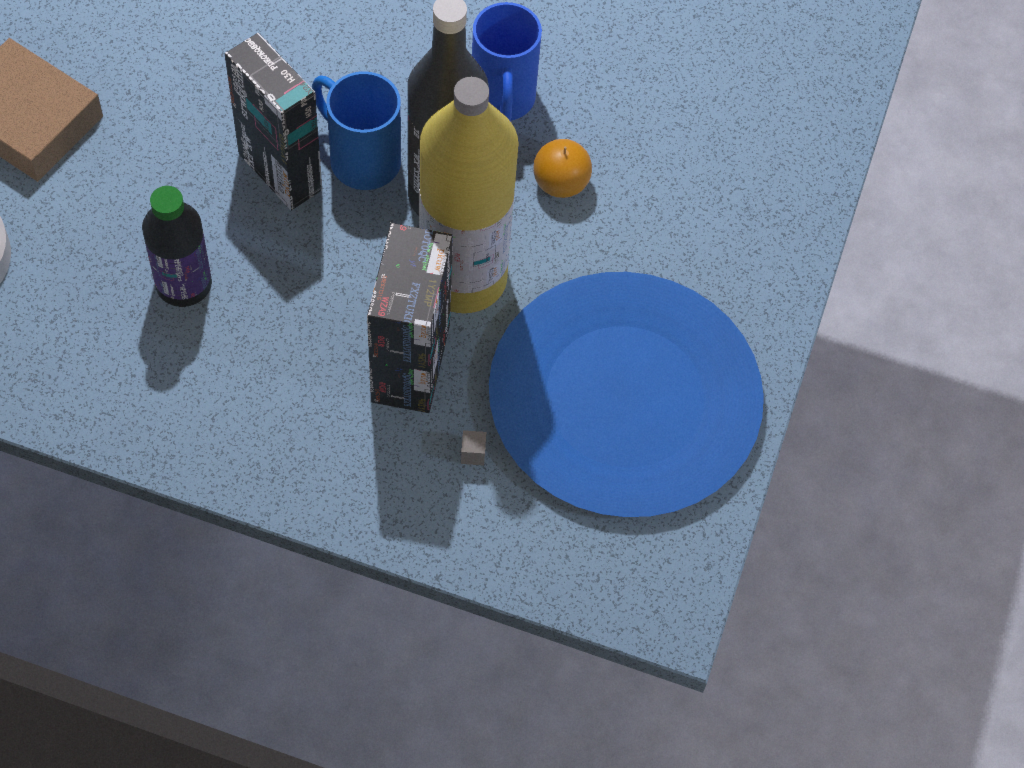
Operator: Can you tell how far the mug at (362, 110) is from the camera?
a) 3.97 m
b) 1.00 m
c) 1.99 m
Robot: c)
Operator: Seen from the camera, which is farther off, the bottle at (470, 191) or the point at (426, 736)?
a) the bottle at (470, 191)
b) the point at (426, 736)
Robot: b)
Operator: How much distance separates the camera from the point at (650, 405)?
a) 4.50 m
b) 1.90 m
c) 1.23 m
d) 2.92 m
Robot: b)
Operator: How far away from the viewer does the point at (245, 137) sit?
a) 1.96 m
b) 3.06 m
c) 4.78 m
d) 1.25 m
Robot: a)
